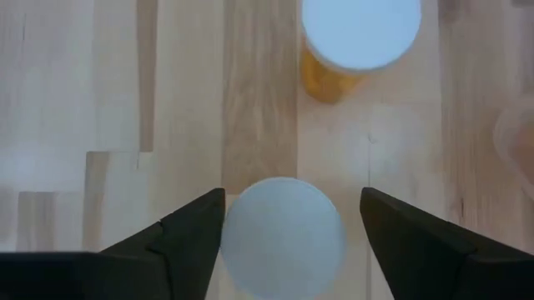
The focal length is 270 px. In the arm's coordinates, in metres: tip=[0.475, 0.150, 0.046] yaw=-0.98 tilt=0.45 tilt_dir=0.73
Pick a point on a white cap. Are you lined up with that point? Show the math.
White cap: at (360, 32)
Going straight down, the gripper lands at: (294, 197)
Gap right in the image ≈ 0.025 m
Gap up in the image ≈ 0.063 m
Image right, in the arm's axes = (cos(yaw), sin(yaw)) = (cos(-0.98), sin(-0.98)) = (0.557, -0.830)
Image up, in the arm's axes = (-sin(yaw), cos(yaw)) = (0.830, 0.557)
Move = gap right · image right + gap up · image up = 0.025 · (0.557, -0.830) + 0.063 · (0.830, 0.557) = (0.066, 0.014) m
Goal = tip + move = (0.475, 0.150) + (0.066, 0.014) = (0.541, 0.164) m
Distance to move = √(0.066² + 0.014²) = 0.067 m
Lined up (within 0.02 m)? 0.067 ≥ 0.02, so no
